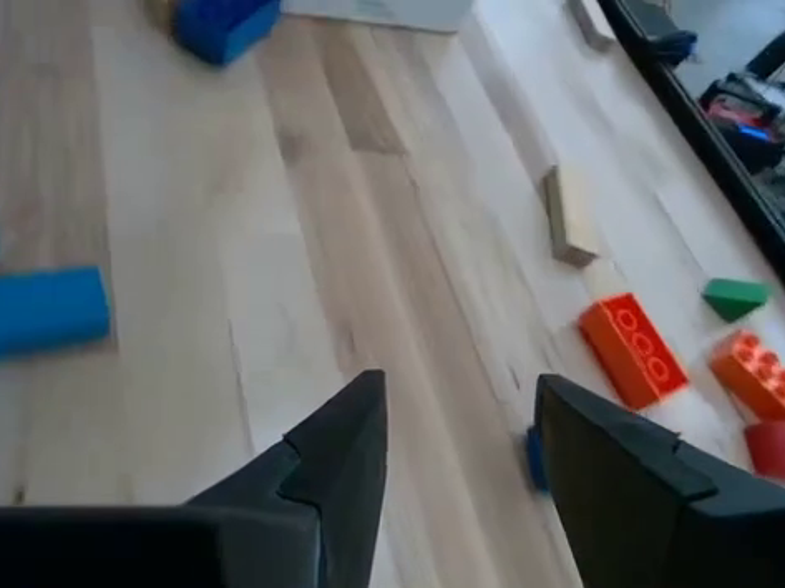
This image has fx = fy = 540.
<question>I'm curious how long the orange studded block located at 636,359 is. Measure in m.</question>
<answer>0.062</answer>
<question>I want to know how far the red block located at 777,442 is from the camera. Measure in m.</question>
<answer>0.320</answer>
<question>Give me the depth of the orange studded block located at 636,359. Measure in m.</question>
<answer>0.296</answer>
